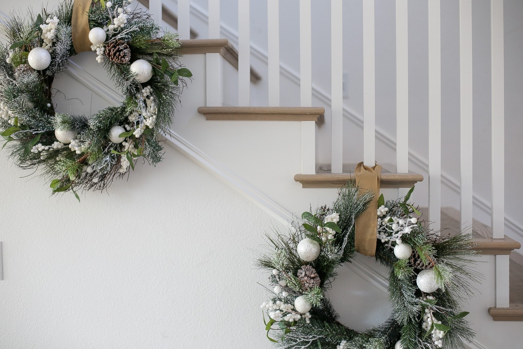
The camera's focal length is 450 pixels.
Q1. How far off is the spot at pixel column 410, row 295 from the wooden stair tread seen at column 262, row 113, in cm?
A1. That's roughly 60.6 cm.

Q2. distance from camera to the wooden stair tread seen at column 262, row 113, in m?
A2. Looks like 1.244 m.

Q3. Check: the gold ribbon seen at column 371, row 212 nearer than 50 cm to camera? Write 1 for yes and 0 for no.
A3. 0

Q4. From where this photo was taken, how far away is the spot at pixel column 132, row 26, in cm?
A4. 118.2 cm, roughly.

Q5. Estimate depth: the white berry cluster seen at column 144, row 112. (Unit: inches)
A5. The white berry cluster seen at column 144, row 112 sits about 46.4 in away.

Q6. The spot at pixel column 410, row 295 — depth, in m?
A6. Roughly 1.116 m from the viewpoint.

